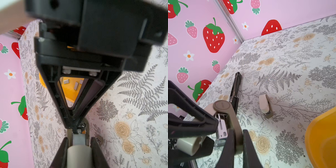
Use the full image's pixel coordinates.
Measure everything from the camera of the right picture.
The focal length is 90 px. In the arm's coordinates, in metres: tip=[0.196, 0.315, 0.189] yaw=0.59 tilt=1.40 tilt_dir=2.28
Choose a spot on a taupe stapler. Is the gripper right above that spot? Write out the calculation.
Taupe stapler: pixel (222, 106)
Where the gripper would land: (238, 135)
Error right in the image ≈ -0.018 m
Error up in the image ≈ 0.035 m
Image right, in the arm's axes = (cos(yaw), sin(yaw)) = (cos(0.59), sin(0.59)) = (0.831, 0.556)
Image up, in the arm's axes = (-sin(yaw), cos(yaw)) = (-0.556, 0.831)
Move = error right × image right + error up × image up = -0.018 × (0.831, 0.556) + 0.035 × (-0.556, 0.831) = (-0.034, 0.019) m
Goal = tip + move = (0.196, 0.315) + (-0.034, 0.019) = (0.162, 0.334) m
Length of the move = √((-0.034)² + 0.019²) = 0.039 m
Lined up (within 0.02 m)? 0.039 ≥ 0.02, so no
